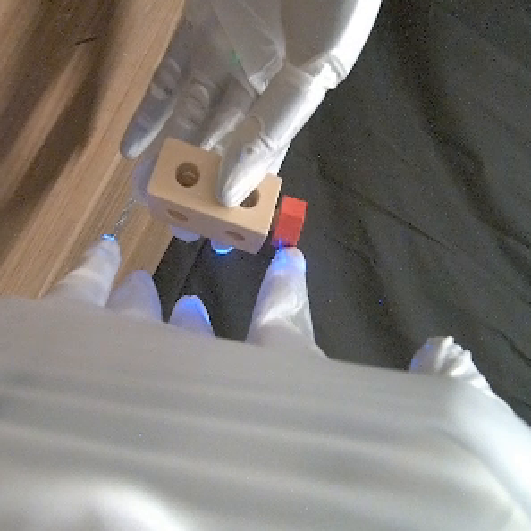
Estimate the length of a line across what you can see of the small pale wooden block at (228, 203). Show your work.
Physical size ≈ 6.1 cm
Opposite edges: (153, 175), (272, 219)
Size in the image = √((272 - 153)² + (219 - 175)²) = 127 px
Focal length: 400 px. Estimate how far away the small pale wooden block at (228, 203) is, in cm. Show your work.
Depth = focal length × physical size / size in the image = 400 × 6.1 / 127 = 19.2 cm
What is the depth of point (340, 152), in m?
0.742
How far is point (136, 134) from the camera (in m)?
0.252
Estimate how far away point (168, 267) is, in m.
0.683
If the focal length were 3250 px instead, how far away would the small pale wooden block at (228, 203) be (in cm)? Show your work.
Depth = focal length × physical size / size in the image = 3250 × 6.1 / 127 = 156.1 cm
